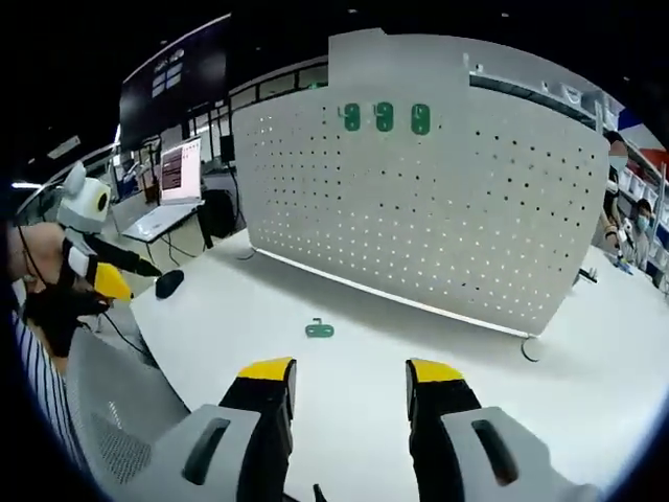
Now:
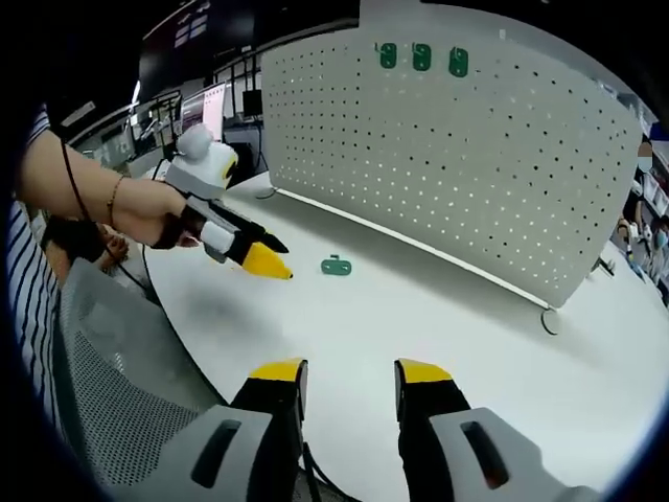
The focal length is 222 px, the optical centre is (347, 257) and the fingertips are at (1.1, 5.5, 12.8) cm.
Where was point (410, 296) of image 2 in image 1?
[389, 350]
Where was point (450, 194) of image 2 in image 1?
[420, 250]
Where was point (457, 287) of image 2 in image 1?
[434, 334]
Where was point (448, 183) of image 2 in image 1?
[419, 241]
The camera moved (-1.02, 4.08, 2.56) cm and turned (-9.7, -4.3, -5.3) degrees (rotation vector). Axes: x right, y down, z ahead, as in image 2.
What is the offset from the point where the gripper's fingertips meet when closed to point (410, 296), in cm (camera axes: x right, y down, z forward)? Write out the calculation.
Match in image 1: (389, 350)
Lens distortion: too large to triangulate
Estimated depth ~ 30.1 cm
Right of the camera ~ 8.8 cm
Down from the camera ~ 5.5 cm
Offset = (right, down, depth) - fingertips = (8.8, 5.5, 30.1) - (1.1, 5.5, 12.8) = (7.7, 0.0, 17.3) cm
If I closed now, would that point be between the fingertips? no
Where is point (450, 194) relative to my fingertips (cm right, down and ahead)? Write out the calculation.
Match in image 1: (420, 250)
Lens distortion: too large to triangulate
Estimated depth ~ 29.8 cm
Right of the camera ~ 15.3 cm
Down from the camera ~ -9.5 cm
Offset = (right, down, depth) - fingertips = (15.3, -9.5, 29.8) - (1.1, 5.5, 12.8) = (14.2, -15.0, 17.0) cm
If I closed now, would that point be between the fingertips? no
